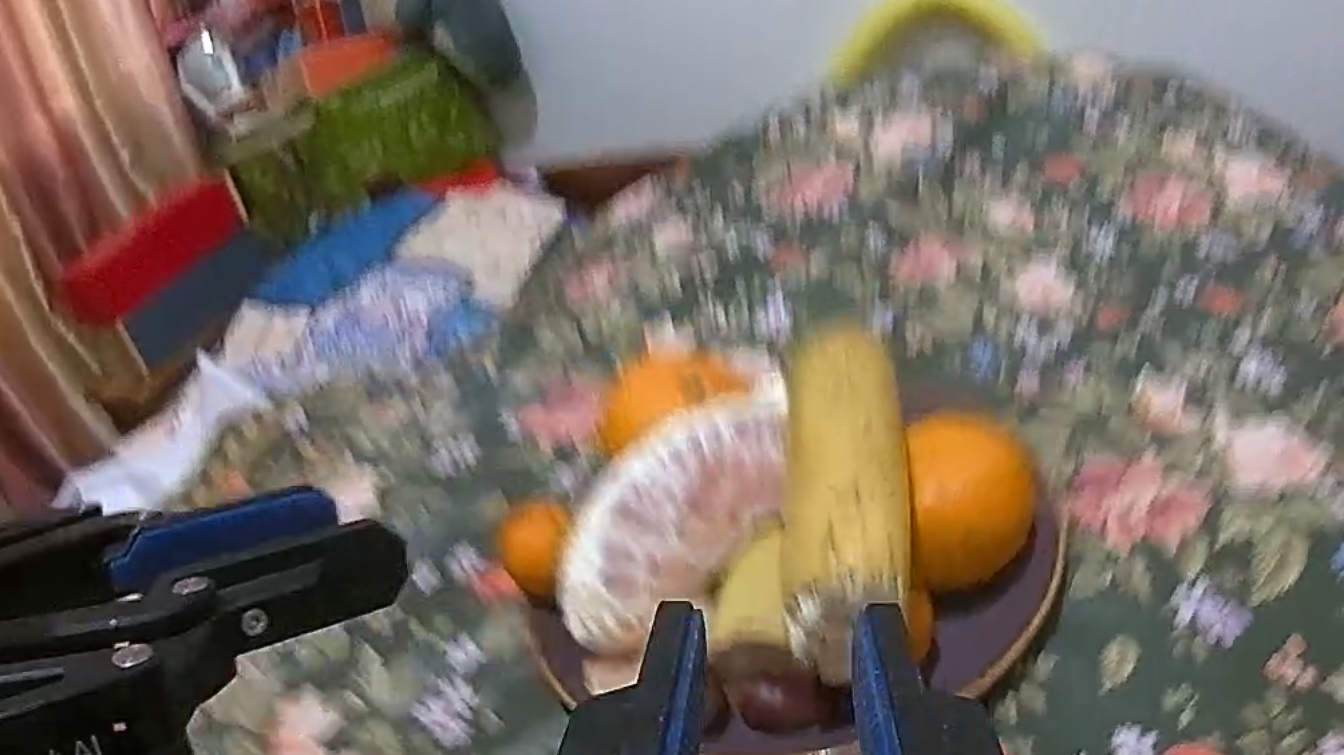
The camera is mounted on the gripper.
Whats the length of the peeled pomelo wedge near (694, 489)
I need it in m. -> ~0.108 metres
Of the two, the peeled pomelo wedge near (694, 489) and the corn cob near (849, 506), which is closest to the camera? -> the corn cob
I'd like to know the distance between the corn cob near (849, 506) and the peeled pomelo wedge near (694, 489). I need it in m. -> ~0.071 metres
